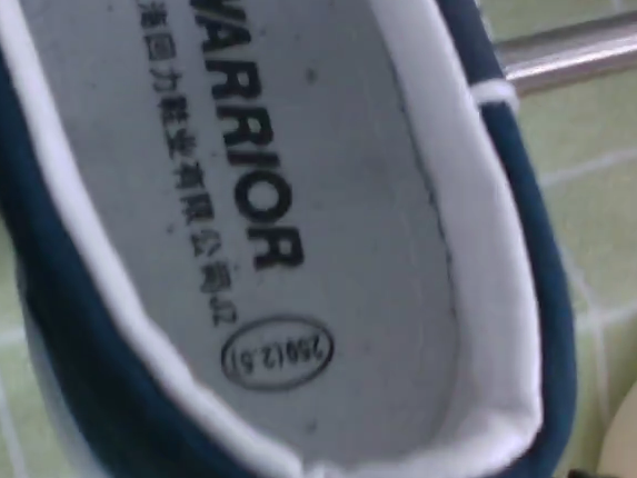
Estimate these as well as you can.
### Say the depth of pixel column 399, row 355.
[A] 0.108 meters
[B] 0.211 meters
[A] 0.108 meters

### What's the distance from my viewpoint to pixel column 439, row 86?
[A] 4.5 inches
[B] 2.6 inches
[A] 4.5 inches

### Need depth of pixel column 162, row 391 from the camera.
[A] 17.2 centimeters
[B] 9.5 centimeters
[B] 9.5 centimeters

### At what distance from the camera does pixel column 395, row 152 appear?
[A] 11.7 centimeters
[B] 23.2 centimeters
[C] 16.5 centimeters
[A] 11.7 centimeters

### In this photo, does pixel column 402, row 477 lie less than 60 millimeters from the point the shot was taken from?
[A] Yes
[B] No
[B] No

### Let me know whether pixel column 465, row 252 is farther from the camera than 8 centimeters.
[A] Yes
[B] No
[A] Yes

